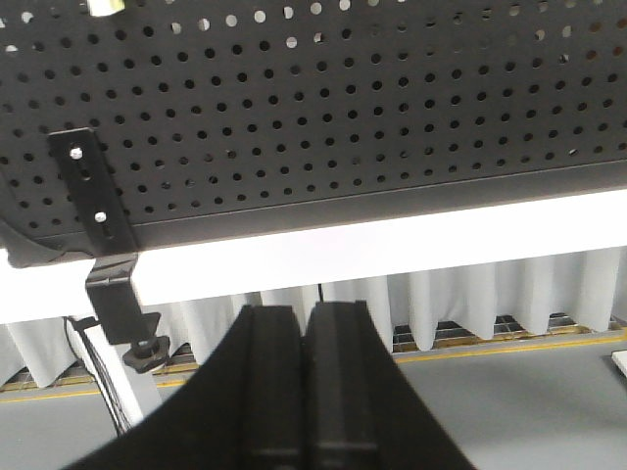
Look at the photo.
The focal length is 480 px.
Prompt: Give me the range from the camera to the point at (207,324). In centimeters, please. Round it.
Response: 127

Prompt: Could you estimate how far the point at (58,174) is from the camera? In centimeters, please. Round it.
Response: 31

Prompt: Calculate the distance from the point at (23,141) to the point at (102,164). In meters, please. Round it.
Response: 0.05

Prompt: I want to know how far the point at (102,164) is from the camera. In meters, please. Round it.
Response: 0.31

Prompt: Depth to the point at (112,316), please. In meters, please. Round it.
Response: 0.33

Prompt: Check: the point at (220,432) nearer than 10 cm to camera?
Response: Yes

